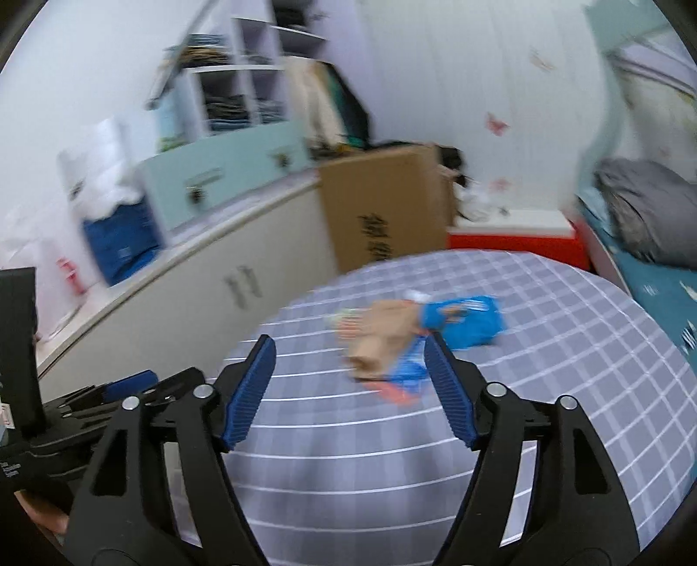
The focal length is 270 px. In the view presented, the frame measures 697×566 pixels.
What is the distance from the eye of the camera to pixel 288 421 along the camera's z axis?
8.81 inches

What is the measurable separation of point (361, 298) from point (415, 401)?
0.620ft

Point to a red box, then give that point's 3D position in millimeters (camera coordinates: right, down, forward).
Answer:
(514, 240), at (790, -138, 1113)

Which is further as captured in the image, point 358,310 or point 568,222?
point 568,222

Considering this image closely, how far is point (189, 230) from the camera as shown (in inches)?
29.30

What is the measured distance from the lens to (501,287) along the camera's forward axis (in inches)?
12.75

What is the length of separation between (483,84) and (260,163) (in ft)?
4.058

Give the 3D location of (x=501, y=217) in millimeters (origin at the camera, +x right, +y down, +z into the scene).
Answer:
(810, -272, 1256)

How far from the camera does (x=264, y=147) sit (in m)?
0.951

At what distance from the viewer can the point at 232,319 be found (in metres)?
0.794

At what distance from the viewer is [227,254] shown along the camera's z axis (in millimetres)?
768

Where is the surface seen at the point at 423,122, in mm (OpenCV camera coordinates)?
(429, -850, 1361)

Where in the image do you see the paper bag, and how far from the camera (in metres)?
[381,335], 0.247 metres

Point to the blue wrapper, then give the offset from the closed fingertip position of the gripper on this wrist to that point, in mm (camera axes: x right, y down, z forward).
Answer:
[468,322], offset (118, 17, 117)

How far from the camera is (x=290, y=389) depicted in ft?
0.857

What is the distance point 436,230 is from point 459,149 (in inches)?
27.28

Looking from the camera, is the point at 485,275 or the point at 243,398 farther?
the point at 485,275

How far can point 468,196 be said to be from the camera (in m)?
1.269

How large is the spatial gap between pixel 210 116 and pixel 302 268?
696mm

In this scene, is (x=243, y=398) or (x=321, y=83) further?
(x=321, y=83)
